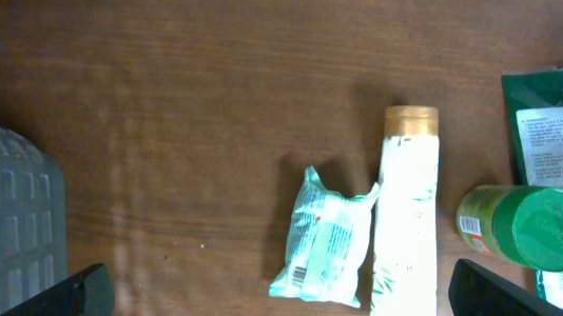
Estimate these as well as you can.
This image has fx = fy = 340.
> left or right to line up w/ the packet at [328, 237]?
Right.
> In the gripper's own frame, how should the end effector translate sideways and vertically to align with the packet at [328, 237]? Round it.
0.04 metres right, 0.13 metres down.
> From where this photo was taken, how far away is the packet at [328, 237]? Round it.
0.31 metres.
